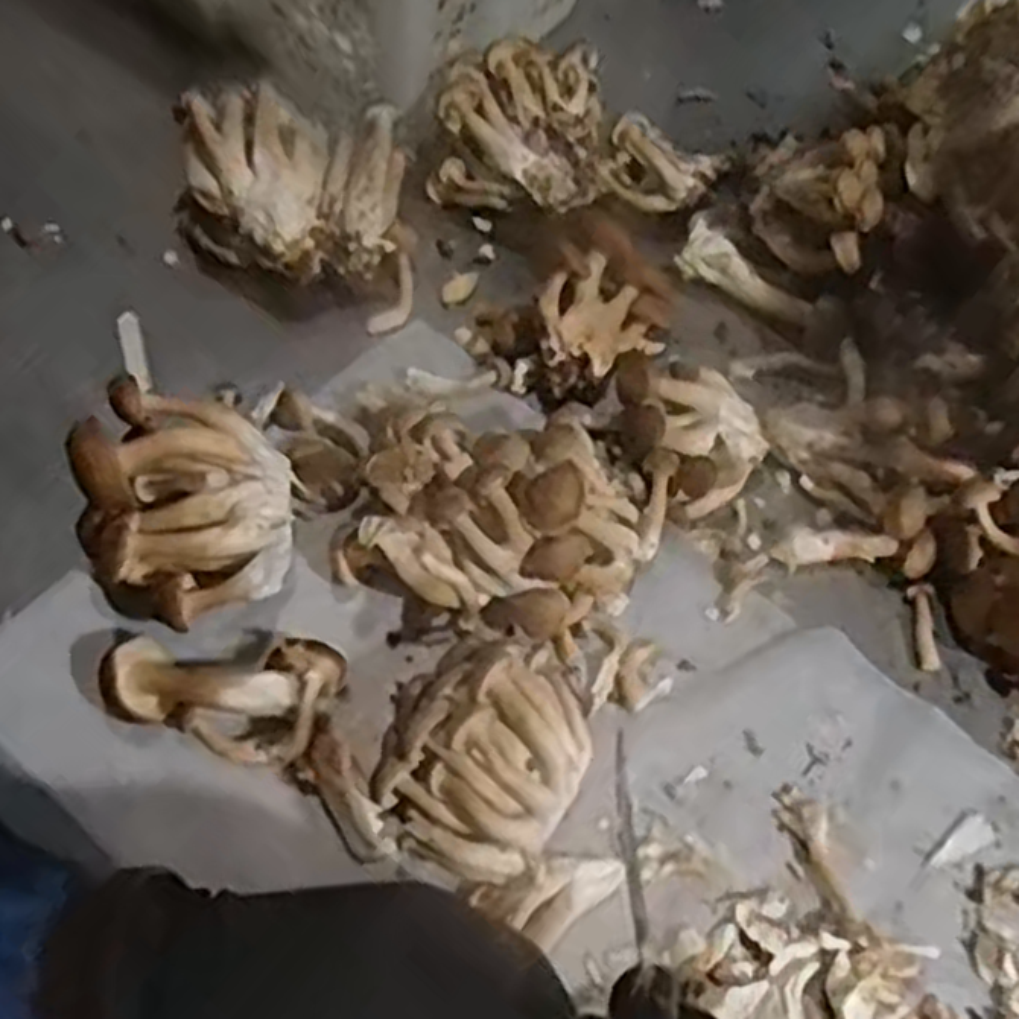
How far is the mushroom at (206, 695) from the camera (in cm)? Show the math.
Opposite edges: (100, 686), (341, 689)
Real size ~ 10.4 cm
Size in pixels = sqrt((341 - 100)**2 + (689 - 686)**2) = 241 px
Focal length ~ 1060 px
Distance = focal length * real size / size in pixels = 1060 * 10.4 / 241 = 45.7 cm
